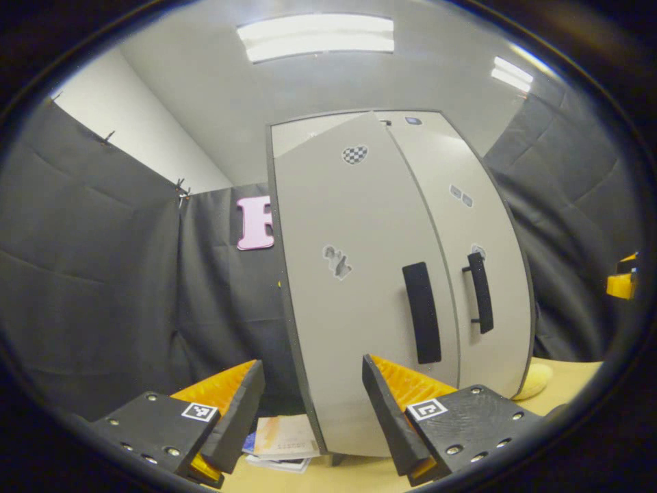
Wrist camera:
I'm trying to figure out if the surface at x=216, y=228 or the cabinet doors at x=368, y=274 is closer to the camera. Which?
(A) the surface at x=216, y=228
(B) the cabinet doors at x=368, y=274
B

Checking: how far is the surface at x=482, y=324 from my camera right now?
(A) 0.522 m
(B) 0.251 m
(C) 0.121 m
B

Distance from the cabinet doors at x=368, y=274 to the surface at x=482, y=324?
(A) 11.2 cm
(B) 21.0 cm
B

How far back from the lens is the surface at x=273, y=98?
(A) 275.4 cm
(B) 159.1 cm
B

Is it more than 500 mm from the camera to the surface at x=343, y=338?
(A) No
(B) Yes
A

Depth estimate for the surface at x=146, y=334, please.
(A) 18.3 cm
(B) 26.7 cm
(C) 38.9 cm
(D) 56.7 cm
D

